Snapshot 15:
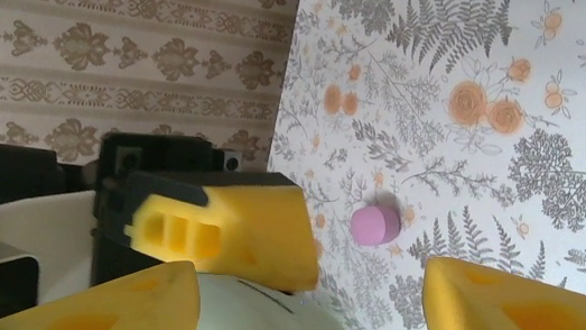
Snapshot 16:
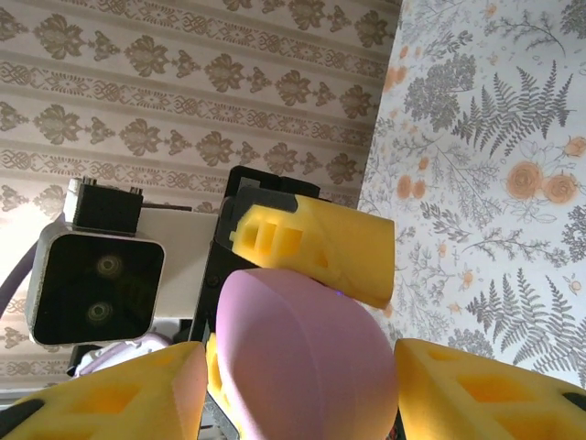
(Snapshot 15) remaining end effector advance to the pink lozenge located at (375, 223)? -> 29.5 centimetres more.
